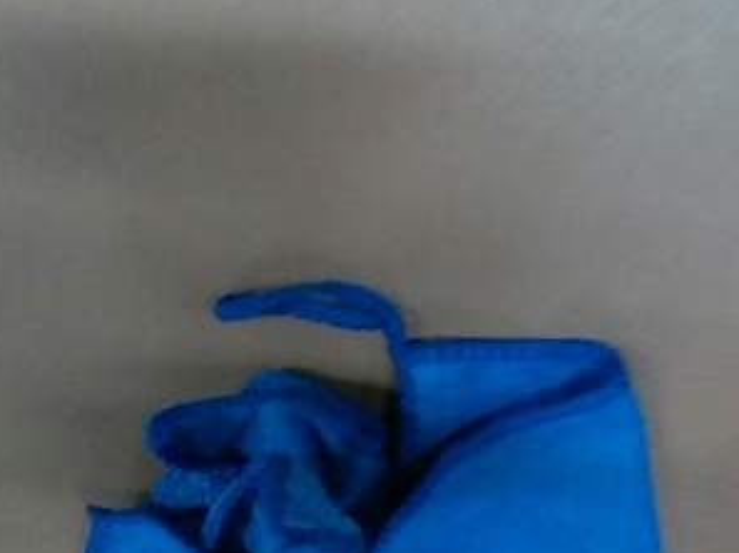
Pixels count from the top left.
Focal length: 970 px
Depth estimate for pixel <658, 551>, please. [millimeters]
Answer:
~250 millimeters.
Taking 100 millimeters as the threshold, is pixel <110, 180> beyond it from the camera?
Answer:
Yes.
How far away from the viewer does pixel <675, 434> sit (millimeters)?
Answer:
~250 millimeters.
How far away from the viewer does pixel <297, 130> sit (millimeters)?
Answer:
~237 millimeters.
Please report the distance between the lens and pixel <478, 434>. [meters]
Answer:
~0.245 meters.
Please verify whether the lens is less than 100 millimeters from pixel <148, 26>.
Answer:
No.
